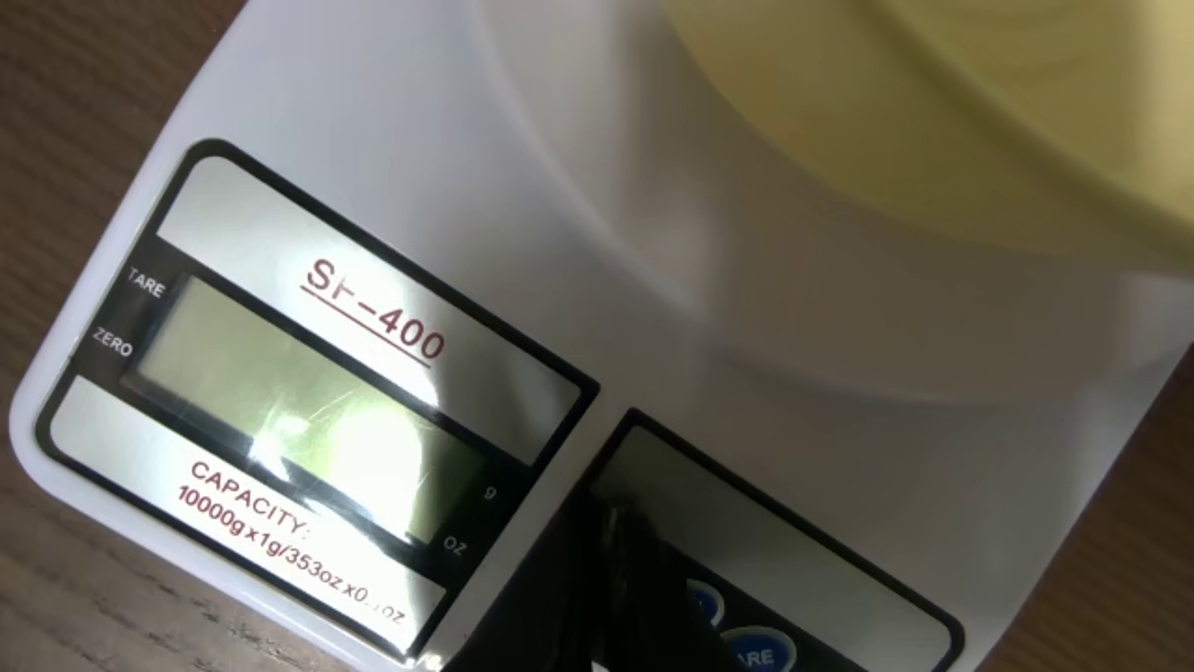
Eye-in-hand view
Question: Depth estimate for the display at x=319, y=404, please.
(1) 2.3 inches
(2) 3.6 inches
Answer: 2

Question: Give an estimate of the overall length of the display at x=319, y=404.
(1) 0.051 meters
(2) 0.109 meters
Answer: 1

